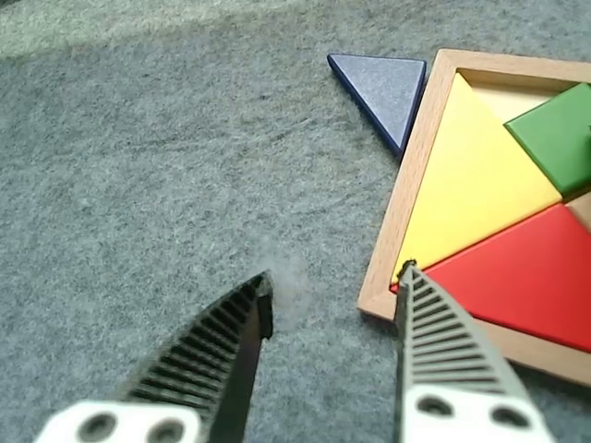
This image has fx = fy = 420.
(1) Which has the lower depth value, the yellow triangle located at column 471, row 185 or point column 47, row 389?
Solution: The yellow triangle located at column 471, row 185.
(2) Checking: how far is point column 496, row 203 from my camera right now?
Solution: ~6.0 inches.
(3) How far from the camera would you say point column 161, row 188 is?
Solution: ~8.4 inches.
(4) Estimate the camera's range to point column 557, row 403.
Solution: ~5.3 inches.
(5) Compared with point column 148, row 330, is point column 220, row 93 closer to the camera?
Solution: Nope.
(6) How far from the camera would you say point column 239, row 172 is?
Solution: ~8.0 inches.
